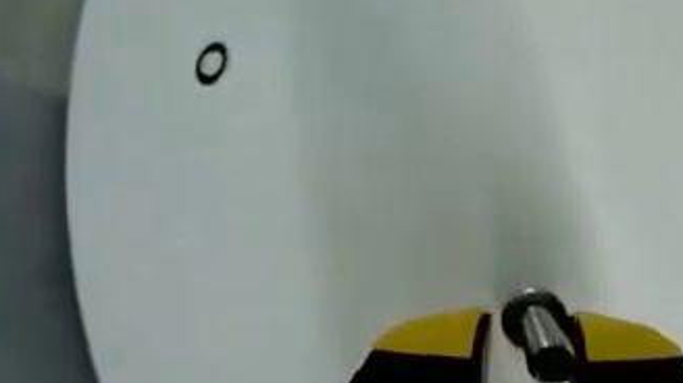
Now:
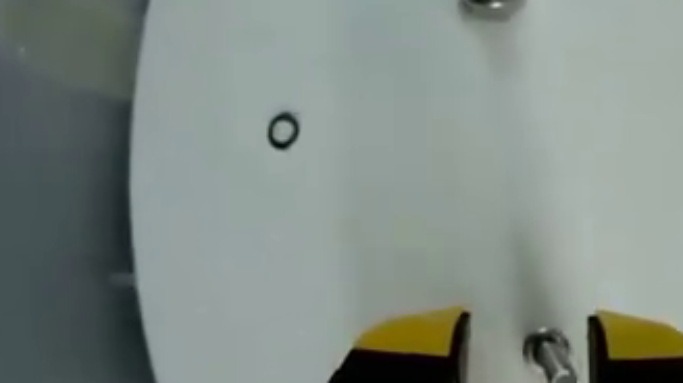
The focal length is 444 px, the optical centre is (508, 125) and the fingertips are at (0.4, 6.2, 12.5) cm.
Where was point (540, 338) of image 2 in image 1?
[525, 301]
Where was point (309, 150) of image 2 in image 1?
[243, 82]
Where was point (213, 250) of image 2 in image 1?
[144, 215]
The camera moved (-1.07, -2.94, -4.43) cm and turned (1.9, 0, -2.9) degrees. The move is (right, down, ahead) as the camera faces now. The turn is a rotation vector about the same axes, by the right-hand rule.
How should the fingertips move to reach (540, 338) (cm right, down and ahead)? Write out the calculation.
In image 1: (525, 301)
Lens distortion: too large to triangulate
Depth ≈ 17.5 cm
Right of the camera ≈ 1.4 cm
Down from the camera ≈ 9.2 cm
Offset = (right, down, depth) − fingertips = (1.4, 9.2, 17.5) − (0.4, 6.2, 12.5) = (1.0, 3.0, 5.0) cm
Between the fingers? no
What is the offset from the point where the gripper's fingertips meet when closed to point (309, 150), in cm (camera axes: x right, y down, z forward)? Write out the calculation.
In image 1: (243, 82)
Lens distortion: too large to triangulate
Depth ≈ 19.6 cm
Right of the camera ≈ -9.5 cm
Down from the camera ≈ 1.2 cm
Offset = (right, down, depth) − fingertips = (-9.5, 1.2, 19.6) − (0.4, 6.2, 12.5) = (-9.9, -5.0, 7.1) cm
Between the fingers? no
